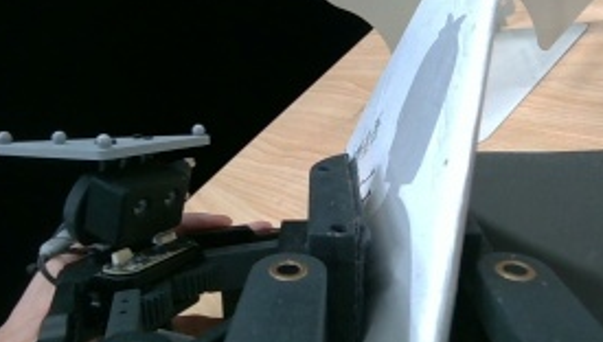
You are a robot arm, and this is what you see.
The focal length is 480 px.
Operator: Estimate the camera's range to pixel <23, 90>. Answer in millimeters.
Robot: 1008 millimeters
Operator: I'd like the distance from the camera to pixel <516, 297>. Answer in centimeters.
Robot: 6.5 centimeters
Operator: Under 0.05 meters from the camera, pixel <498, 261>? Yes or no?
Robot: No
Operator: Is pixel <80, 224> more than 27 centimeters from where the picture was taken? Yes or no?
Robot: No
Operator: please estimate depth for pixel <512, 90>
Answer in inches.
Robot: 12.8 inches
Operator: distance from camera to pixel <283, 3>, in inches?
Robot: 45.4 inches
